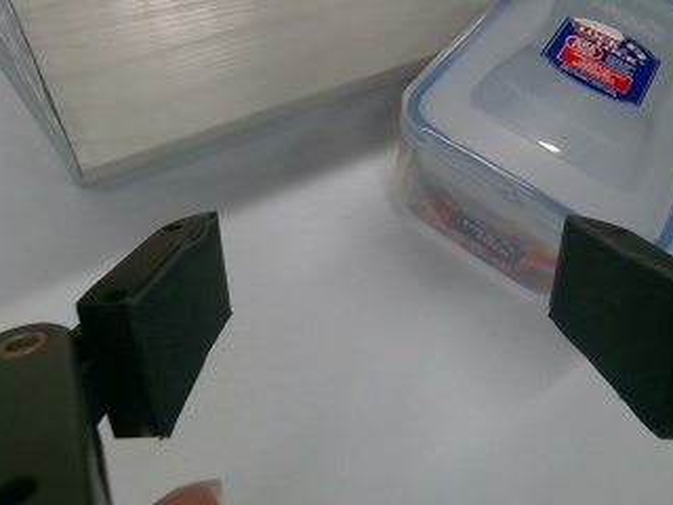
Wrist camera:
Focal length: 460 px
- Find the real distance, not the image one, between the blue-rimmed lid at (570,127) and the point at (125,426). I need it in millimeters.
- about 193 millimeters
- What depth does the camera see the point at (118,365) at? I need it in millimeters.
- about 75 millimeters
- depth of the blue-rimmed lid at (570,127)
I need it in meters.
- about 0.188 meters
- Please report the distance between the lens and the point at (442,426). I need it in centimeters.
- about 19.4 centimeters
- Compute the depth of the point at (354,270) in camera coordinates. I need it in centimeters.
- about 22.6 centimeters
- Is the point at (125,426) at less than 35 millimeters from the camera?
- no
